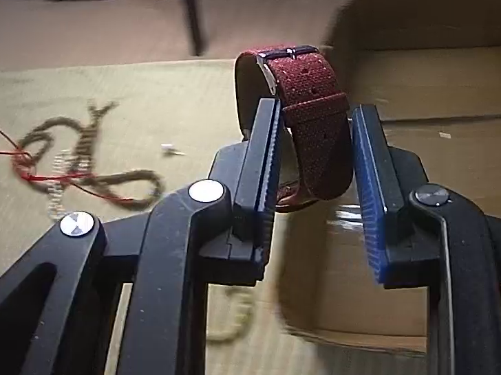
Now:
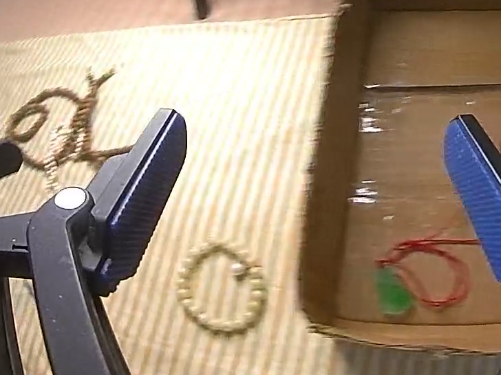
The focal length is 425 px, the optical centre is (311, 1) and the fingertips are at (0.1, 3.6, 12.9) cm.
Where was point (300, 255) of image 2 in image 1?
[283, 272]
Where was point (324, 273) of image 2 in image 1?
[305, 287]
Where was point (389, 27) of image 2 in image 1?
[370, 65]
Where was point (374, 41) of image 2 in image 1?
[356, 79]
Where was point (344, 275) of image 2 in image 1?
[324, 290]
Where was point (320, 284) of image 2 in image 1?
[302, 298]
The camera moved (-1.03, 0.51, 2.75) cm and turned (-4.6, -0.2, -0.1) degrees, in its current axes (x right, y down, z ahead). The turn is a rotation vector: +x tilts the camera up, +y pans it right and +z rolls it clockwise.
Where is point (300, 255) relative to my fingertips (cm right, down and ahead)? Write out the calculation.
Same point in image 1: (283, 272)
Lens distortion: too large to triangulate
Depth by eye: about 16.9 cm
Right of the camera: about -0.5 cm
Down from the camera: about 11.6 cm
From the fingertips = (right, down, depth) - fingertips = (-0.5, 11.6, 16.9) - (0.1, 3.6, 12.9) = (-0.6, 8.0, 4.0) cm
Between the fingers? no
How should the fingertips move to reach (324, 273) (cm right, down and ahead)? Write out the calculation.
Same point in image 1: (305, 287)
Lens distortion: too large to triangulate
Depth by eye: about 18.7 cm
Right of the camera: about 0.7 cm
Down from the camera: about 14.1 cm
From the fingertips = (right, down, depth) - fingertips = (0.7, 14.1, 18.7) - (0.1, 3.6, 12.9) = (0.6, 10.5, 5.8) cm
Between the fingers? no
